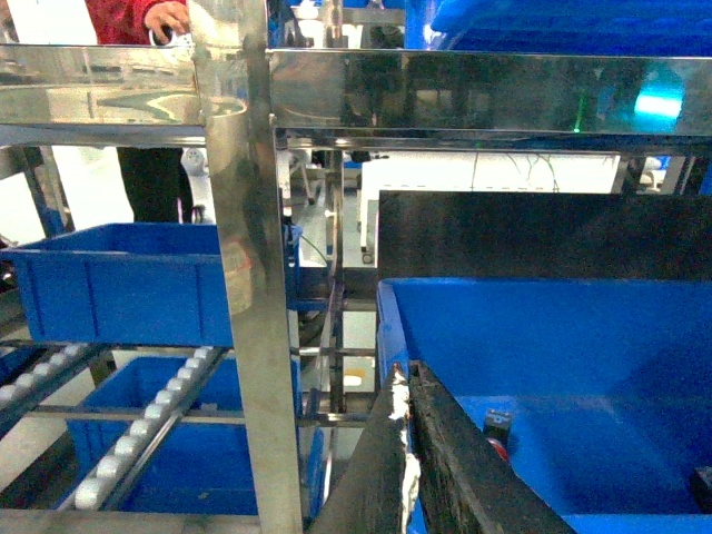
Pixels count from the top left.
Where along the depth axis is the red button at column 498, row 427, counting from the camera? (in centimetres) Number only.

49.8

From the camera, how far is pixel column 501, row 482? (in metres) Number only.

0.065

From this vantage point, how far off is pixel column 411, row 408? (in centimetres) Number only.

9.6

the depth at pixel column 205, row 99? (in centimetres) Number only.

22.2

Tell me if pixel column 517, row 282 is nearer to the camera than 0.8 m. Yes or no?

Yes

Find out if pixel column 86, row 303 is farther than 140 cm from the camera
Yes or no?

No

